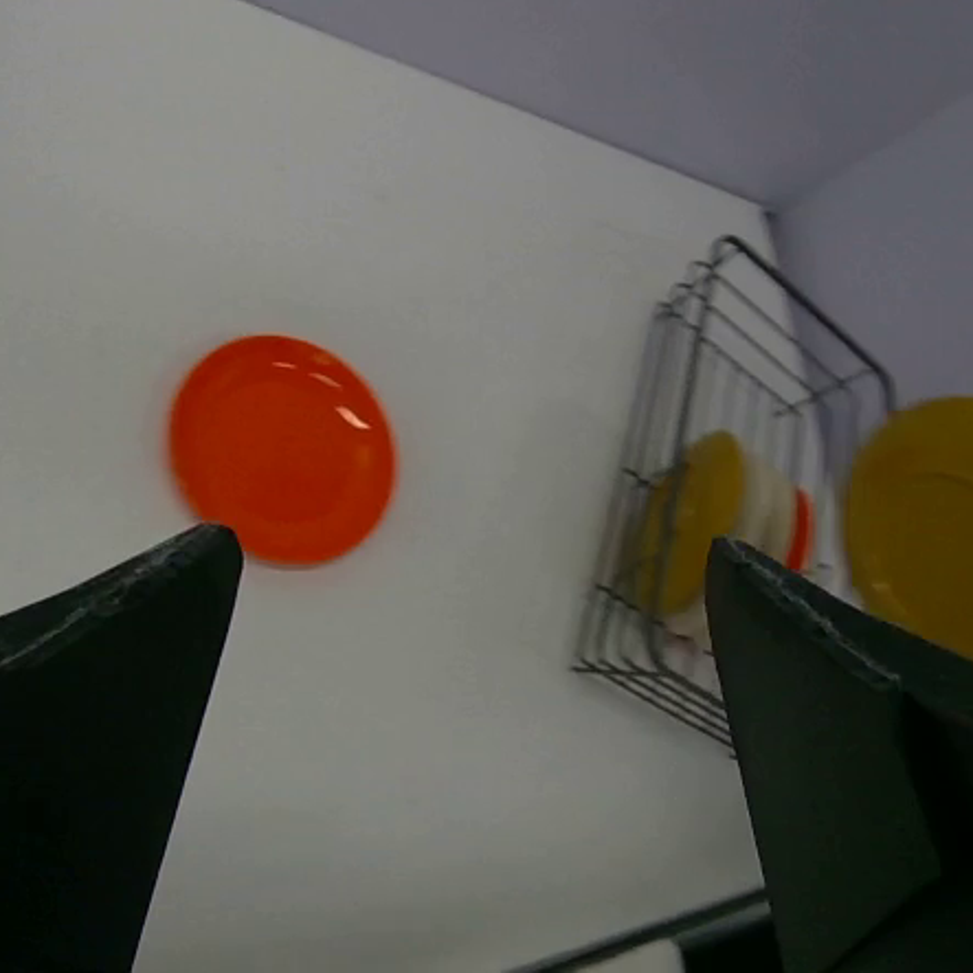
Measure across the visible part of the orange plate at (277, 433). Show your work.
Real span ≈ 14.6 cm
Opposite edges: (190, 377), (379, 520)
Apparent span = √((379 − 190)² + (520 − 377)²) = 237 px
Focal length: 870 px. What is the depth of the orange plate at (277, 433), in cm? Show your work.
Distance = focal length × real span / apparent span = 870 × 14.6 / 237 = 53.6 cm
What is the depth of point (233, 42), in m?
0.618
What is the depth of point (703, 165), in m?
0.940
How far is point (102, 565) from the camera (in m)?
0.461
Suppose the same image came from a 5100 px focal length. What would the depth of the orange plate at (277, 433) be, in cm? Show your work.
Distance = focal length × real span / apparent span = 5100 × 14.6 / 237 = 314.2 cm
